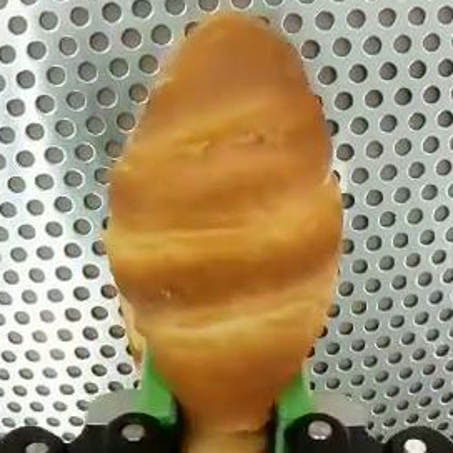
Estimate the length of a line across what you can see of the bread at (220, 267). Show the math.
Real size ≈ 4.6 cm
Endpoints: (109, 259), (336, 276)
Size in pixels = √((336 - 109)² + (276 - 259)²) = 228 px
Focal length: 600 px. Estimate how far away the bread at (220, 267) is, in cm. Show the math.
Depth = focal length · real size / size in pixels = 600 · 4.6 / 228 = 12.1 cm
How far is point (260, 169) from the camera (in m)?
0.111
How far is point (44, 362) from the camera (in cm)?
17.7
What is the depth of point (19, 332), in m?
0.173
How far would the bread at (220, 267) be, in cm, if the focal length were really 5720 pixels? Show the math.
Depth = focal length · real size / size in pixels = 5720 · 4.6 / 228 = 115.4 cm
